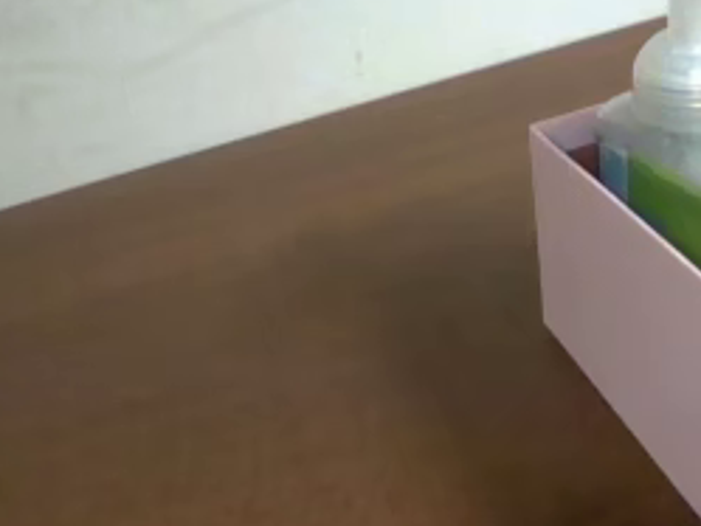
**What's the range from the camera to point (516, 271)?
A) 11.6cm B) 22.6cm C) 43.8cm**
C

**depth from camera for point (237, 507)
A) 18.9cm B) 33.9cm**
B

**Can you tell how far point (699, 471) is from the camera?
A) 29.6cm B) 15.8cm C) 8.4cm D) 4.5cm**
A

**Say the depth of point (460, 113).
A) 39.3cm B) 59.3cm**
B

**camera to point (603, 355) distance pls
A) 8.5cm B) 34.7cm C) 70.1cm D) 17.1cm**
B

